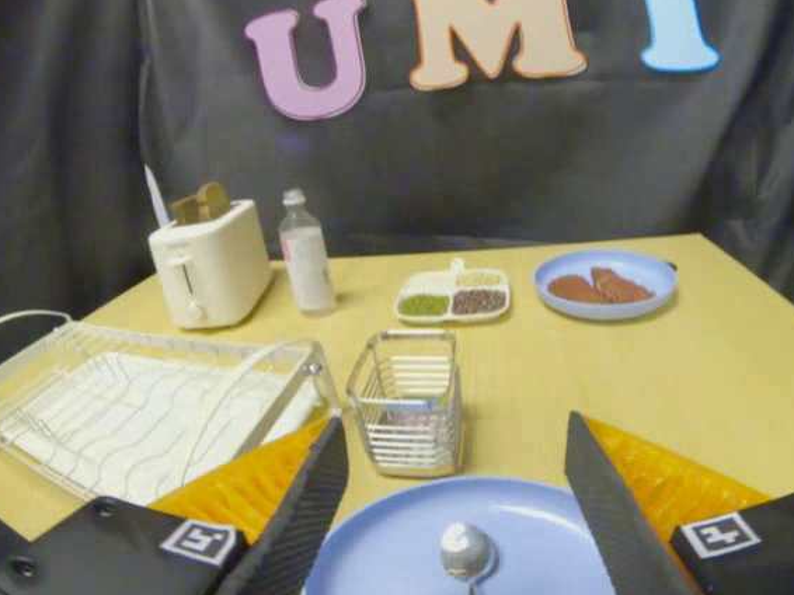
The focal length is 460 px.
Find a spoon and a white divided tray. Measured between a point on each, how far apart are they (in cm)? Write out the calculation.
Spoon: pixel (470, 556), depth ≈ 22.8 cm
White divided tray: pixel (463, 279), depth ≈ 69.5 cm
Difference across the image ≈ 16.7 cm
Depth difference = 69.5 − 22.8 = 46.7 cm
Distance = √(difference across the image² + depth difference²) = √(16.7² + 46.7²) = 49.6 cm
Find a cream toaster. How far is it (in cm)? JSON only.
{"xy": [213, 268], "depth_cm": 58.4}
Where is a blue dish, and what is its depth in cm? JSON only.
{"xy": [644, 268], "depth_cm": 65.6}
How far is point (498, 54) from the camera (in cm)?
83.8
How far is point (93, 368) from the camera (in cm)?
46.4
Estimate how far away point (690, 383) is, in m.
0.421
